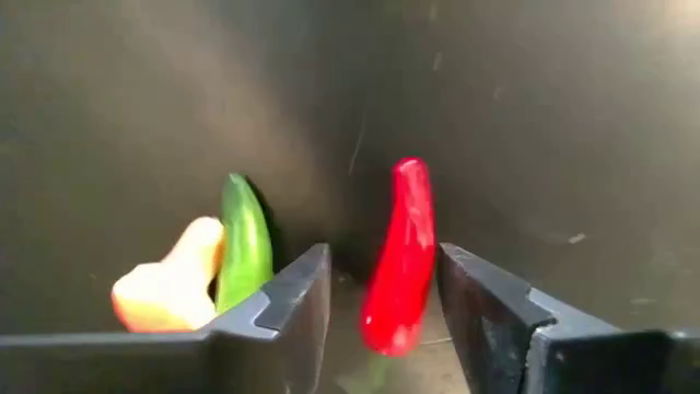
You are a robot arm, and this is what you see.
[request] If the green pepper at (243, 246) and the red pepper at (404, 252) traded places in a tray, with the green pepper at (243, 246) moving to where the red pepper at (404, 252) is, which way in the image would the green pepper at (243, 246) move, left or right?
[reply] right
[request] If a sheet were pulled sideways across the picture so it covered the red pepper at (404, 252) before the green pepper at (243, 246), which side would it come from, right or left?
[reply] right
